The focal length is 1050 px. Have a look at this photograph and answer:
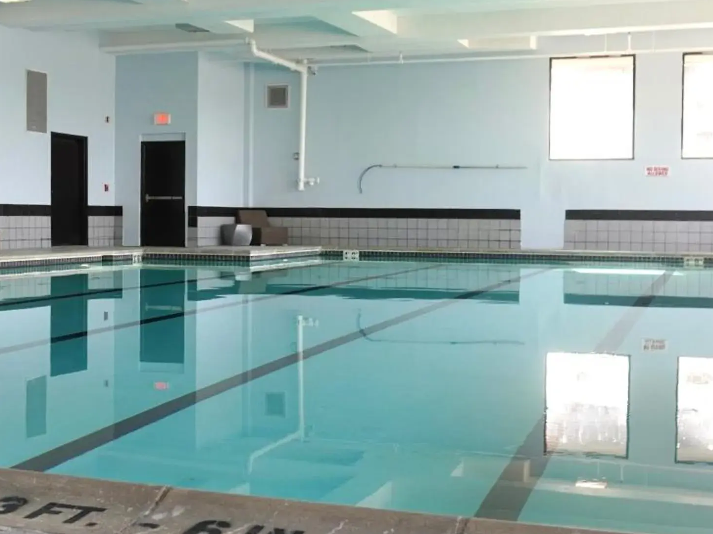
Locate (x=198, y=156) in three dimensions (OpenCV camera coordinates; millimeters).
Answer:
(-2342, -1644, 15357)

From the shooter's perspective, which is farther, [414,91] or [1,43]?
[414,91]

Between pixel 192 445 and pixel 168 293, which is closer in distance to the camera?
pixel 192 445

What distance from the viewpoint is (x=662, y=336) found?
674 cm

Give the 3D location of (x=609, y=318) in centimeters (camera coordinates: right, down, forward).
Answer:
(178, 36, 776)

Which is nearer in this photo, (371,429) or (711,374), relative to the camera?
(371,429)

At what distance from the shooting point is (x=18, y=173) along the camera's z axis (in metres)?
13.1

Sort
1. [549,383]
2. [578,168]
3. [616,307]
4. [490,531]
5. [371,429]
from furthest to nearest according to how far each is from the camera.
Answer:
[578,168] → [616,307] → [549,383] → [371,429] → [490,531]

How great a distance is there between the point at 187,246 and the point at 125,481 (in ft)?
42.9

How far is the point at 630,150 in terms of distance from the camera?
1549 cm

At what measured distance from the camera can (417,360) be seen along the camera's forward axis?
553 cm

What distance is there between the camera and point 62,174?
14439 millimetres

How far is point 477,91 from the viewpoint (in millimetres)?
15958

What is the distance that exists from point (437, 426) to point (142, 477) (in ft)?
4.16

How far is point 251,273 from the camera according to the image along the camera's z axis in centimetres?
1181

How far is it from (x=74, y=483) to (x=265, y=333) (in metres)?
4.16

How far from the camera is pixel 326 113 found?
1657cm

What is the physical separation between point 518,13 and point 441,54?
8.15ft

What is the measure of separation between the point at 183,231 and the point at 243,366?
1066cm

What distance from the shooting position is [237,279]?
10.8 m

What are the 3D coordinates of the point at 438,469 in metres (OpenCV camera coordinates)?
(0.25, 0.62, 3.30)

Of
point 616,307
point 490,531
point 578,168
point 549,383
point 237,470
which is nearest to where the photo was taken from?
point 490,531

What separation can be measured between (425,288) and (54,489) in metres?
8.09
